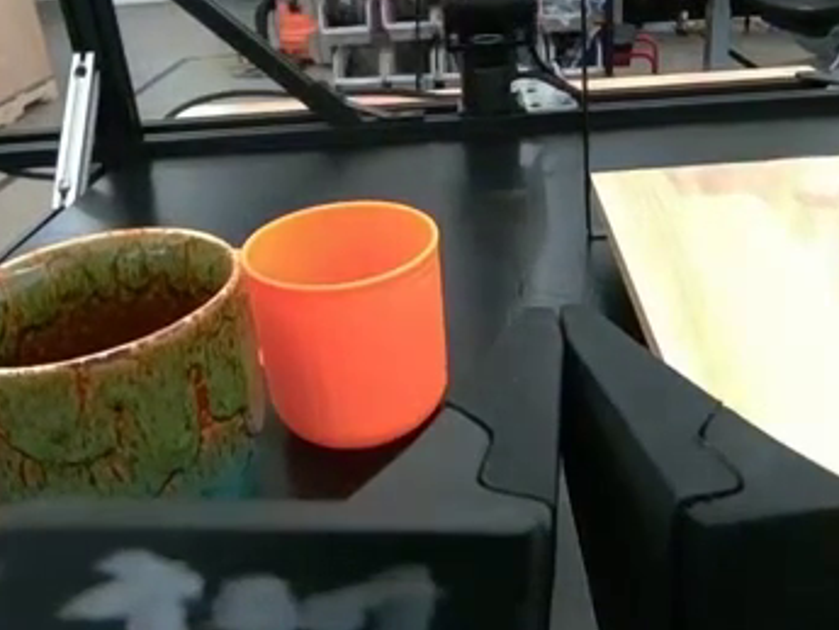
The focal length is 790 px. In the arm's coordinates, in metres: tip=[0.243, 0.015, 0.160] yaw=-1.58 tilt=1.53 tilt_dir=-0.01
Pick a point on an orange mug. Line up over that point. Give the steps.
Orange mug: pixel (346, 319)
Where the gripper would land: below the picture
Error right in the picture ≈ -0.072 m
Error up in the picture ≈ 0.181 m
Picture right, in the arm's axes = (cos(yaw), sin(yaw)) = (cos(-1.58), sin(-1.58)) = (-0.009, -1.000)
Picture up, in the arm's axes = (-sin(yaw), cos(yaw)) = (1.000, -0.009)
Move = error right × picture right + error up × picture up = -0.072 × (-0.009, -1.000) + 0.181 × (1.000, -0.009) = (0.182, 0.070) m
New position = tip + move = (0.243, 0.015) + (0.182, 0.070) = (0.425, 0.085) m
Distance to move = √(0.182² + 0.070²) = 0.195 m
Lined up before moving (within 0.02 m)? 0.195 ≥ 0.02, so no
